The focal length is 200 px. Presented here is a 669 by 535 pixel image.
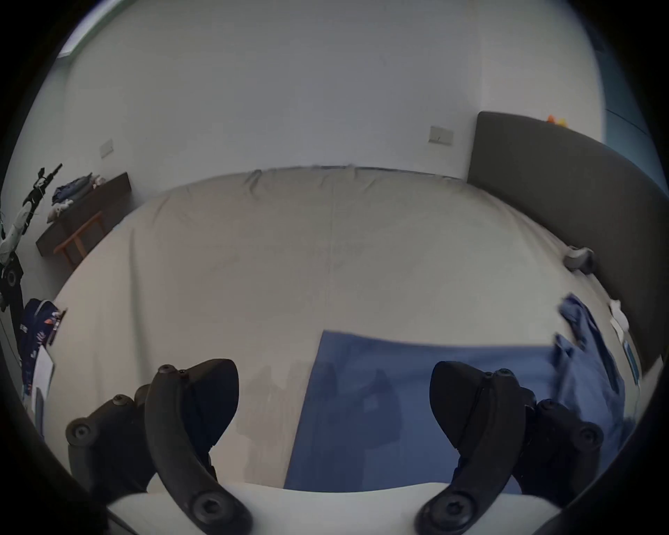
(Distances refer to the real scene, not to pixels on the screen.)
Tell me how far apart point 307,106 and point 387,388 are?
1109 millimetres

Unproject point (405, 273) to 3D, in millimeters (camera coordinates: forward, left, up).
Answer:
(317, -117, -8)

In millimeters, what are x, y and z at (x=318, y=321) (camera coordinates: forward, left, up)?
(242, 20, -66)

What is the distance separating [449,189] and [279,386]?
96.9 centimetres

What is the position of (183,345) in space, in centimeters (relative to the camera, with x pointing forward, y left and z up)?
(19.6, 19.7, -10.0)

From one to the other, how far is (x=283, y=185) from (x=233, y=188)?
21.7 cm

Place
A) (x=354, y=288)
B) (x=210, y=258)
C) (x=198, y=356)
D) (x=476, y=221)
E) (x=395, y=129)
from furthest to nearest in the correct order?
(x=395, y=129) > (x=476, y=221) > (x=210, y=258) > (x=354, y=288) > (x=198, y=356)

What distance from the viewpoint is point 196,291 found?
27.2 cm

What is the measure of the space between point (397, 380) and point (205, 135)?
1251mm

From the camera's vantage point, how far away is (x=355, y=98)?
2.468 ft

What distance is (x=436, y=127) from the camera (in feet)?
2.815

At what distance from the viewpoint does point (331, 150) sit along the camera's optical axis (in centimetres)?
92.3

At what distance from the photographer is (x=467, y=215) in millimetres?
545

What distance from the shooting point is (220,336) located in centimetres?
21.5

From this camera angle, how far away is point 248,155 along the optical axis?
872 mm

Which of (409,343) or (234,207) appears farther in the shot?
(234,207)

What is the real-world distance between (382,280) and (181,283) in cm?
34.8

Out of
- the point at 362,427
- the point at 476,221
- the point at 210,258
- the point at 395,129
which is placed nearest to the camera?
the point at 362,427

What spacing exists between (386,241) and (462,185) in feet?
2.829

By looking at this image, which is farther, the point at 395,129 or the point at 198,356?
the point at 395,129

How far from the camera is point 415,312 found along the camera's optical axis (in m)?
0.252

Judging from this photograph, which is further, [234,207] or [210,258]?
[234,207]

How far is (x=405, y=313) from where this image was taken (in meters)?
0.252
